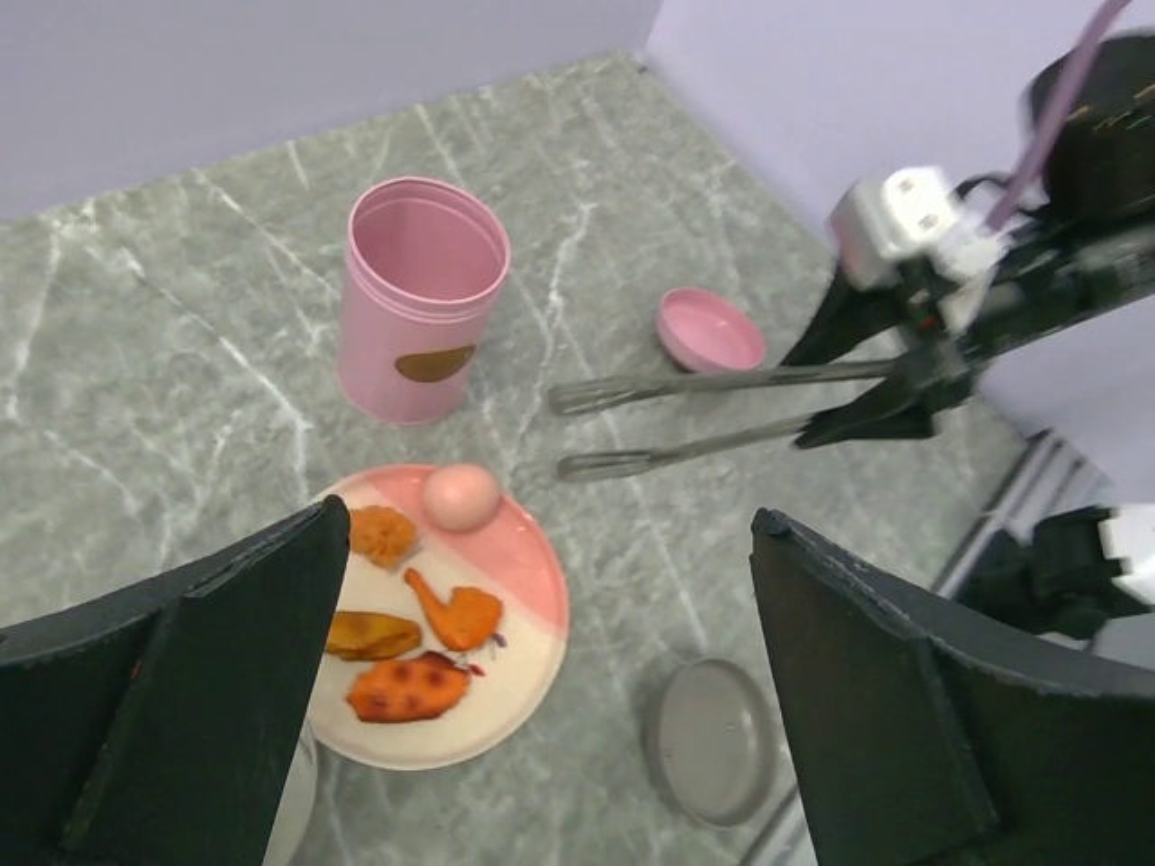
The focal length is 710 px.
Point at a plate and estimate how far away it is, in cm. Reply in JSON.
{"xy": [508, 558], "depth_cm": 52.5}
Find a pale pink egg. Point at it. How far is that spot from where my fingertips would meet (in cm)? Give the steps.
Where the fingertips would meet: pixel (547, 521), depth ~ 14.9 cm
Pale pink egg: pixel (459, 491), depth ~ 49.2 cm
Forward = object depth - fingertip depth = 49.2 - 14.9 = 34.3 cm
Right of the fingertips ~ -7.5 cm
Down from the fingertips ~ 2.0 cm
Distance = sqrt(forward**2 + right**2 + down**2) = sqrt(34.3**2 + (-7.5)**2 + 2.0**2) = 35.2 cm
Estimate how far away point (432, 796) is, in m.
0.442
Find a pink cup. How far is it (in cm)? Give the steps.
Position in the image: (426, 248)
Edge pixels: (414, 423), (434, 180)
Size in the image = sqrt((434 - 414)**2 + (423 - 180)**2) = 244 px
Physical size ~ 18.1 cm
Depth = focal length * physical size / size in the image = 710 * 18.1 / 244 = 52.7 cm
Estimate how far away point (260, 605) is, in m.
0.110
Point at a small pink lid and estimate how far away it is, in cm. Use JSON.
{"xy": [708, 334], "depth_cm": 71.0}
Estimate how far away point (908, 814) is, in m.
0.079
